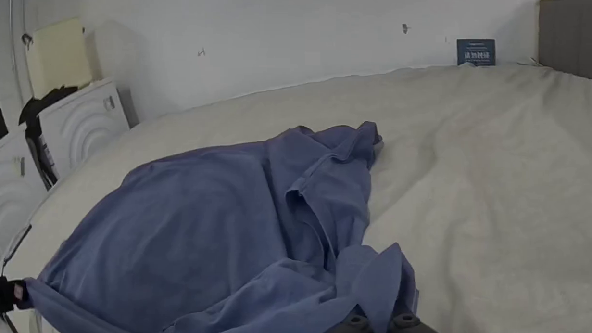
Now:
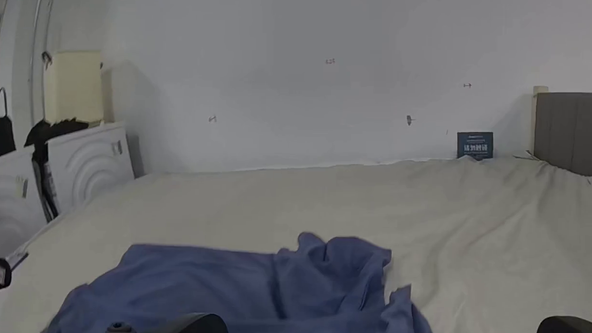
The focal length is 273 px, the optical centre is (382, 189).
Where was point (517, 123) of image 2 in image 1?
[520, 32]
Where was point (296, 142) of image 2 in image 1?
[288, 61]
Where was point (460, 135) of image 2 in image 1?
[460, 43]
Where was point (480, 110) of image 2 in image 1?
[479, 17]
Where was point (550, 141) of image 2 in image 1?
[555, 48]
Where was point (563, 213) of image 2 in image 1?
[570, 107]
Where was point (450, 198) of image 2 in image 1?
[449, 93]
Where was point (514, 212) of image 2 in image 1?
[517, 103]
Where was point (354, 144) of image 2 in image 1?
[348, 57]
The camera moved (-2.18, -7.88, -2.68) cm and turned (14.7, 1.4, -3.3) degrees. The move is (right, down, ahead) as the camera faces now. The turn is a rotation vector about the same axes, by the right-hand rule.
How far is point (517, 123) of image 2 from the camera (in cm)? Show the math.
Same point in image 1: (520, 32)
Lens distortion: too large to triangulate
Depth ≈ 119.4 cm
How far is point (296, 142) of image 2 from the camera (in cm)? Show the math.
Same point in image 1: (288, 61)
Lens distortion: too large to triangulate
Depth ≈ 123.5 cm
